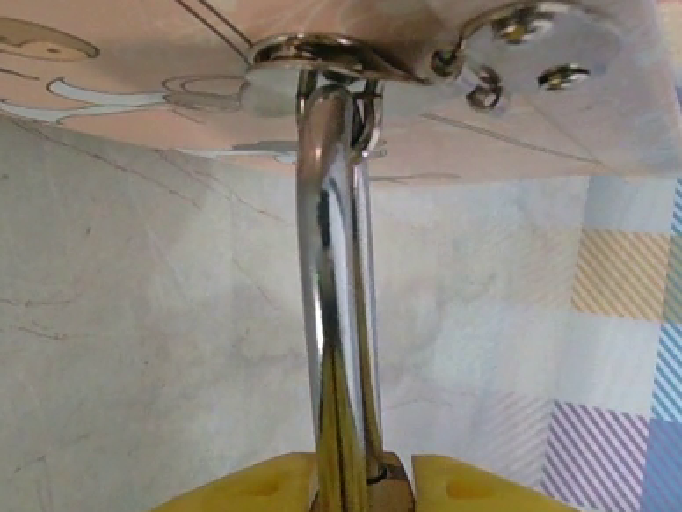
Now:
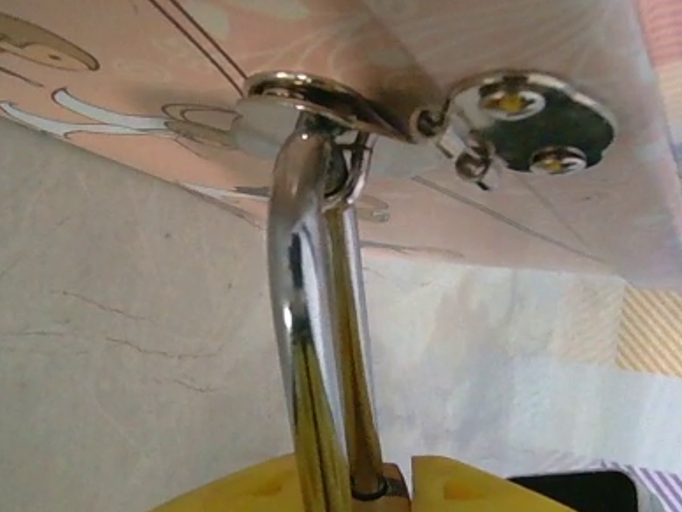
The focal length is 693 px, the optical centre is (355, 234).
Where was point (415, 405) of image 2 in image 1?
hidden
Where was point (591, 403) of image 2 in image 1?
[543, 346]
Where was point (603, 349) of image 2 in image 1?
[557, 292]
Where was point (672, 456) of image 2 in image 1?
[624, 396]
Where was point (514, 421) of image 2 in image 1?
[451, 365]
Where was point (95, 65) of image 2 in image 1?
moved
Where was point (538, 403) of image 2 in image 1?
[480, 347]
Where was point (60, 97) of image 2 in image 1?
moved
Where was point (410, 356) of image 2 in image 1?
hidden
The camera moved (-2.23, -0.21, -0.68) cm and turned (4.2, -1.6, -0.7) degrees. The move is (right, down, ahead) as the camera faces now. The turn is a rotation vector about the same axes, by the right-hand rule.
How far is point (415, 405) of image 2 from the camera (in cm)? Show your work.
Same point in image 1: hidden, so can't triangulate
Depth by eye ≈ 23.4 cm
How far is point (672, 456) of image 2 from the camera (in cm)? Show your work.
Same point in image 1: (624, 396)
Lens distortion: small
Corrected for the turn = (624, 396) rotated by (-4.2, 1.6, 0.7) degrees = (650, 456)
Disparity in x = 650 − 672 = -22 px
Pixels from centre = 650 − 355 = 295 px
Depth = (focal length × move right − pixels from centre × move ahead) / disparity = (693 × (-2.23) − 295 × (-0.68)) / (-22) = (-1545.39 − (-200.6)) / (-22) = -1344.79 / (-22) = 61.1 cm
